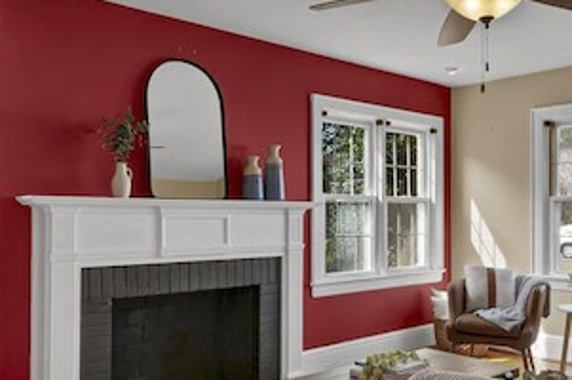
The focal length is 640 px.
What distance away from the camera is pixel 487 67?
5.39 m

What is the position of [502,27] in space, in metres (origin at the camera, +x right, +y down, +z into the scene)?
(1.50, -1.12, 4.42)

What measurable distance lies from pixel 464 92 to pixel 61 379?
180 inches

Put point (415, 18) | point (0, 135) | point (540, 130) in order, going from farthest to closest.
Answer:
point (540, 130) > point (415, 18) > point (0, 135)

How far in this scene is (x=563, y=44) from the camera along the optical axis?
485cm

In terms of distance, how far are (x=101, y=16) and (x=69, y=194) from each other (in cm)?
111

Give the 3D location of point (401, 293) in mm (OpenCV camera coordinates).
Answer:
(1081, 965, 5876)

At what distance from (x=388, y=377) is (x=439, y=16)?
7.75 feet

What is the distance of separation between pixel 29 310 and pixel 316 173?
8.08 feet

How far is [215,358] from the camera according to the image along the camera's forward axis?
4.72 m

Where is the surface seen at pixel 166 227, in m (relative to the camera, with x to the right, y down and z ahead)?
(-0.74, 0.24, 4.01)

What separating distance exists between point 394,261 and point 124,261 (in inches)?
115

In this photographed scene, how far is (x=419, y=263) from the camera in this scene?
617cm

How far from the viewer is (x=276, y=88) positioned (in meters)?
4.93

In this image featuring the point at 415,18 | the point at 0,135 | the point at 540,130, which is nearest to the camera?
the point at 0,135

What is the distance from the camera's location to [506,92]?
5.97 m

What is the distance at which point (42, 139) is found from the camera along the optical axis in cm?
370

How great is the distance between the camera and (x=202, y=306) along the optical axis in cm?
458

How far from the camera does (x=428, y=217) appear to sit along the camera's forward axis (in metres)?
6.21

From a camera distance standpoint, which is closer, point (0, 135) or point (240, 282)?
point (0, 135)

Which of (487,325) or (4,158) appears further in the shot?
(487,325)

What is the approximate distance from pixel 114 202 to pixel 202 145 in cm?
85

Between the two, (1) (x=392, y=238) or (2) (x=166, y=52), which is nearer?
(2) (x=166, y=52)
